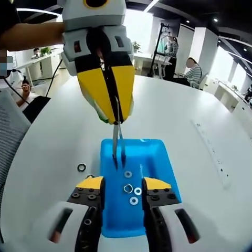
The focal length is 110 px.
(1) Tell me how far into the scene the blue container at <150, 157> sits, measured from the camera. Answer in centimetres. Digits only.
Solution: 23.6
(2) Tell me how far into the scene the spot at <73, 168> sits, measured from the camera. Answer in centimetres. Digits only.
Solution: 19.8
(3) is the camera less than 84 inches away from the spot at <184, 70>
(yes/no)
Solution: No
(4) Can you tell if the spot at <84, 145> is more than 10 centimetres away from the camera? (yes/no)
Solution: Yes
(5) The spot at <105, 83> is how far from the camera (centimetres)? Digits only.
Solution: 8.1
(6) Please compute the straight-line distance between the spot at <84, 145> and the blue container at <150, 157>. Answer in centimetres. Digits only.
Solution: 15.3
